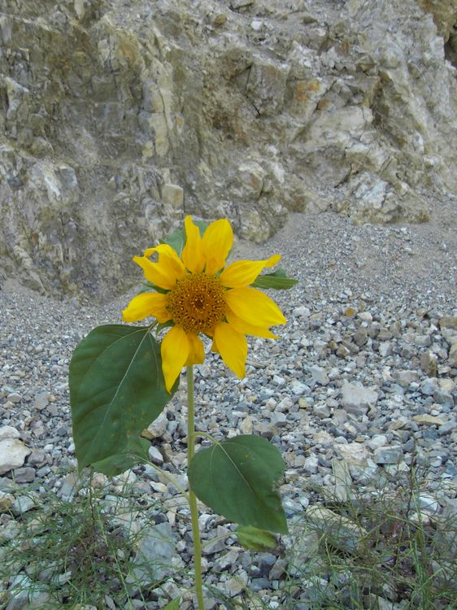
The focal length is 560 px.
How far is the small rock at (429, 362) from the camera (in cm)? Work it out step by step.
Edge pixels: (428, 350), (428, 376)
Actual size ≈ 10.6 cm
Size in the image = 376 − 350 = 26 px
Depth = focal length × actual size ÷ size in the image = 560 × 10.6 ÷ 26 = 228.3 cm
